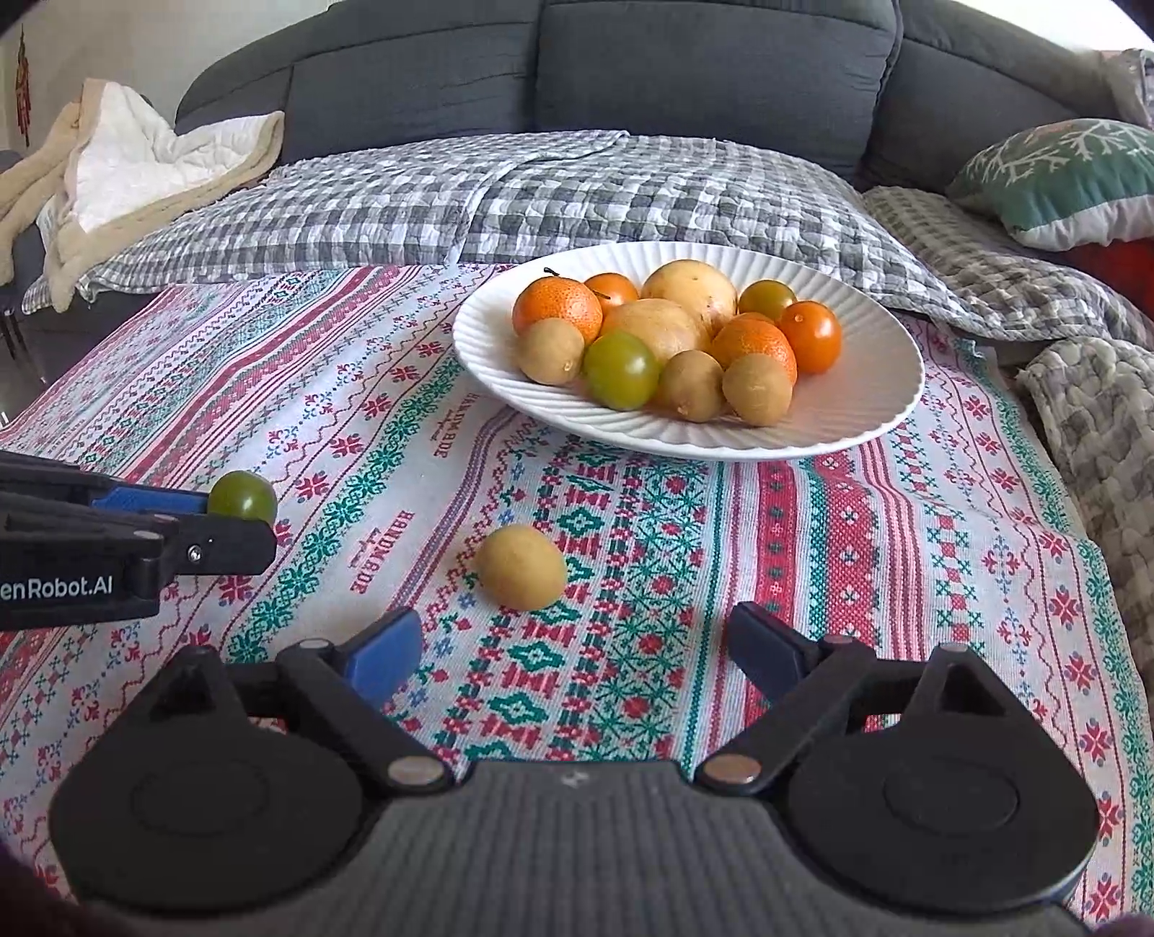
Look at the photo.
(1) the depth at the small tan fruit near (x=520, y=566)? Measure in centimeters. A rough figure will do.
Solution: Approx. 15 cm
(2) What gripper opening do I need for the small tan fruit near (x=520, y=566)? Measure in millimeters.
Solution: Approx. 26 mm
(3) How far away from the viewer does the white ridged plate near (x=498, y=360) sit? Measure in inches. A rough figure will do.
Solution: Approx. 8 in
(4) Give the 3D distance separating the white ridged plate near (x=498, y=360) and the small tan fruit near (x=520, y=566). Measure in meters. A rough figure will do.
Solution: Approx. 0.10 m
